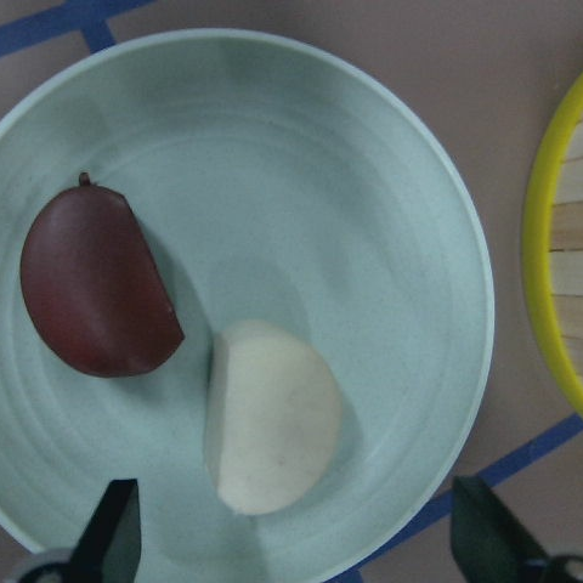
gripper opening for the cream bun seen at [271, 419] (cm) = 4.8
closer to viewer the pale green plate vs the brown bun seen at [94, 292] = brown bun
direct distance the brown bun seen at [94, 292]–the cream bun seen at [271, 419] (cm) = 7.0
